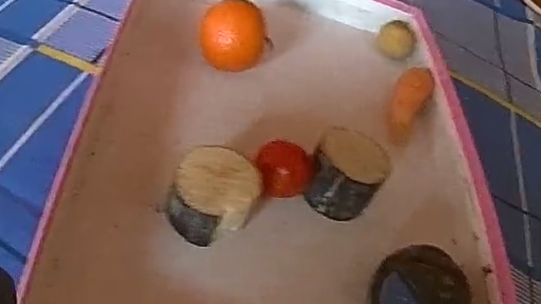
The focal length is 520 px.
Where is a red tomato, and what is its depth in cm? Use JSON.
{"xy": [283, 163], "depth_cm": 21.5}
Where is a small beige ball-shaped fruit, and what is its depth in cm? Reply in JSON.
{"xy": [396, 41], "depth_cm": 32.4}
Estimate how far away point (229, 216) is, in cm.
19.4
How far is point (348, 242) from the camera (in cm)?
21.9
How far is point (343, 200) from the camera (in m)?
0.218
